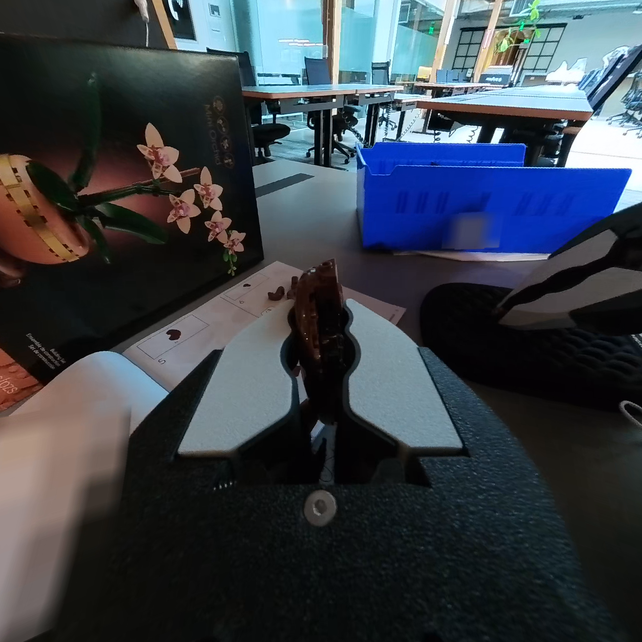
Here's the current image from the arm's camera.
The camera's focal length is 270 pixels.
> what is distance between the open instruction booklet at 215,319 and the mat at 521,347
Approximately 27.0cm
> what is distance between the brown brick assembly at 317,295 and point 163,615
Approximately 9.2cm
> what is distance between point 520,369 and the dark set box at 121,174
Approximately 32.3cm
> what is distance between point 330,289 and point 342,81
Approximately 617.2cm
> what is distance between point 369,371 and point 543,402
Approximately 19.5cm
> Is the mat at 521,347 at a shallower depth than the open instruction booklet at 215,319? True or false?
True
